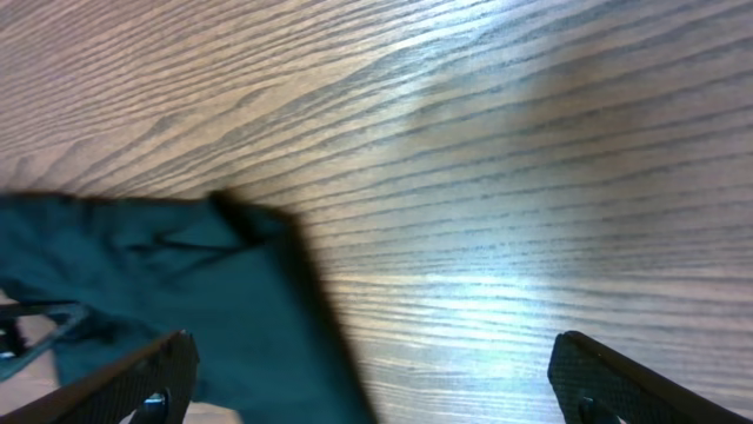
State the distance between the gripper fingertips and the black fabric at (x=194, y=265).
My estimate: 8.5 inches.
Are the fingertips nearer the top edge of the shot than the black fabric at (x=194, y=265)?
No.
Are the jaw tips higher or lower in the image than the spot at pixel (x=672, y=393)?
The jaw tips are higher in the image.
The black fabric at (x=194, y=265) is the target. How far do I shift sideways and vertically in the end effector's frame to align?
Move the gripper 5.0 inches left and 3.0 inches down.
